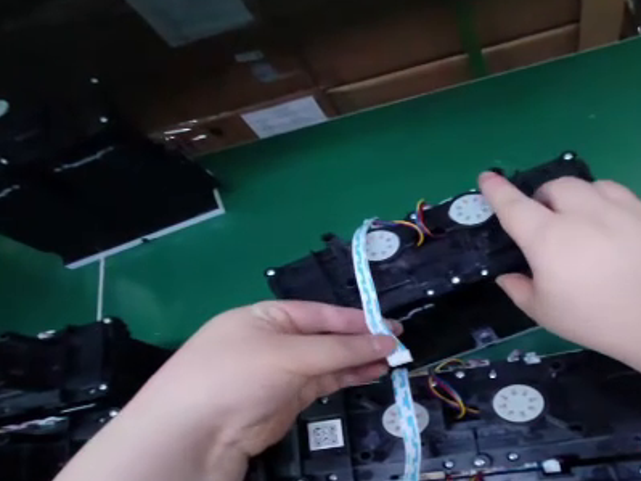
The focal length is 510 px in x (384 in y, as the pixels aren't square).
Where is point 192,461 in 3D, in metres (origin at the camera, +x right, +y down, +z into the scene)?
(-0.049, 0.105, 0.178)

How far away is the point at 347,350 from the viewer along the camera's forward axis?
0.210m

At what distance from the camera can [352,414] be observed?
26.1cm

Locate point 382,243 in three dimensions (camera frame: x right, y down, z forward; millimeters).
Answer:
(33, 2, 281)

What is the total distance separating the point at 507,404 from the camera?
20.8 cm

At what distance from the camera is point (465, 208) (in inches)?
10.79

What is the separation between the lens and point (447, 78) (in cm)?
67.1

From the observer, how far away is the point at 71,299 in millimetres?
637

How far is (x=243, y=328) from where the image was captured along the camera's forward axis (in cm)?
21.3

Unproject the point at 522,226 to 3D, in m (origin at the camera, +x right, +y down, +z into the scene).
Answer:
(0.090, -0.010, 0.228)

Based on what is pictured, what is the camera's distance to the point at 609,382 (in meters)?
0.219

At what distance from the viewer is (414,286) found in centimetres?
28.8
